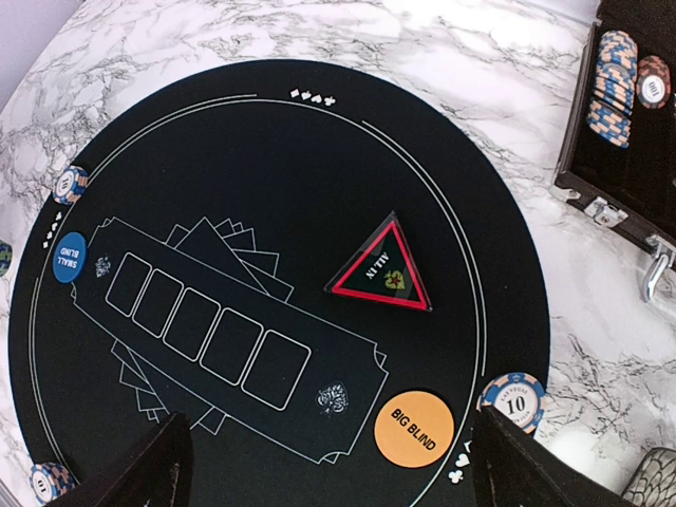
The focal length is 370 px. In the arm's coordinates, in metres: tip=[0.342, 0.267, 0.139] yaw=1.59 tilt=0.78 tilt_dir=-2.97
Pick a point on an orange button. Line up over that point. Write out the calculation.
Orange button: pixel (414, 423)
Where the gripper would land: (362, 398)
Error right in the picture ≈ 0.032 m
Error up in the picture ≈ -0.017 m
Picture right, in the arm's axes = (cos(yaw), sin(yaw)) = (cos(1.59), sin(1.59)) = (-0.019, 1.000)
Picture up, in the arm's axes = (-sin(yaw), cos(yaw)) = (-1.000, -0.019)
Move = error right · picture right + error up · picture up = 0.032 · (-0.019, 1.000) + (-0.017) · (-1.000, -0.019) = (0.016, 0.032) m
New position = tip + move = (0.342, 0.267) + (0.016, 0.032) = (0.358, 0.299) m
Distance to move = √(0.016² + 0.032²) = 0.036 m
Lined up to begin with (within 0.02 m)? 0.036 ≥ 0.02, so no
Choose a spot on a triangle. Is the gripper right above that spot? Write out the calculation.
Triangle: pixel (381, 274)
Where the gripper would land: (362, 398)
Error right in the picture ≈ 0.014 m
Error up in the picture ≈ 0.078 m
Picture right, in the arm's axes = (cos(yaw), sin(yaw)) = (cos(1.59), sin(1.59)) = (-0.019, 1.000)
Picture up, in the arm's axes = (-sin(yaw), cos(yaw)) = (-1.000, -0.019)
Move = error right · picture right + error up · picture up = 0.014 · (-0.019, 1.000) + 0.078 · (-1.000, -0.019) = (-0.078, 0.013) m
New position = tip + move = (0.342, 0.267) + (-0.078, 0.013) = (0.264, 0.280) m
Distance to move = √((-0.078)² + 0.013²) = 0.079 m
Lined up (within 0.02 m)? 0.079 ≥ 0.02, so no
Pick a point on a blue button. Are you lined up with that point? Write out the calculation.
Blue button: pixel (71, 250)
Where the gripper would land: (362, 398)
Error right in the picture ≈ -0.262 m
Error up in the picture ≈ 0.110 m
Picture right, in the arm's axes = (cos(yaw), sin(yaw)) = (cos(1.59), sin(1.59)) = (-0.019, 1.000)
Picture up, in the arm's axes = (-sin(yaw), cos(yaw)) = (-1.000, -0.019)
Move = error right · picture right + error up · picture up = -0.262 · (-0.019, 1.000) + 0.110 · (-1.000, -0.019) = (-0.105, -0.264) m
New position = tip + move = (0.342, 0.267) + (-0.105, -0.264) = (0.237, 0.003) m
Distance to move = √((-0.105)² + (-0.264)²) = 0.284 m
Lined up (within 0.02 m)? 0.284 ≥ 0.02, so no
